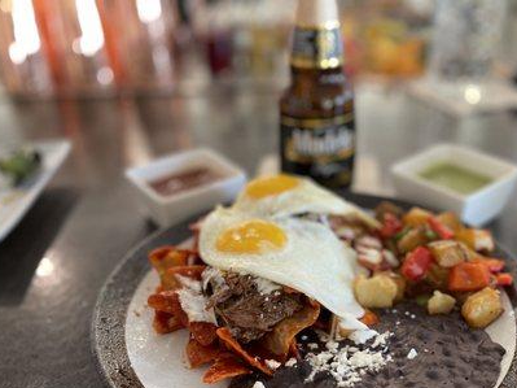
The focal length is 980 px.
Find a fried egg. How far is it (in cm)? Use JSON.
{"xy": [284, 256], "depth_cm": 63.3}
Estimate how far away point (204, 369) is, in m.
0.599
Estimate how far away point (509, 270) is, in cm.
66.1
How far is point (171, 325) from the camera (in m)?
0.625
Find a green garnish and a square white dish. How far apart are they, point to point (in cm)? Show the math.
Green garnish: pixel (20, 165), depth ≈ 81.8 cm
Square white dish: pixel (448, 197), depth ≈ 75.2 cm
Offset across the image ≈ 35.0 cm
Depth offset = 81.8 - 75.2 = 6.6 cm
Straight-line distance = √(offset across the image² + depth offset²) = √(35.0² + 6.6²) = 35.6 cm
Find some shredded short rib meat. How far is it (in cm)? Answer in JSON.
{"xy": [252, 306], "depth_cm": 60.7}
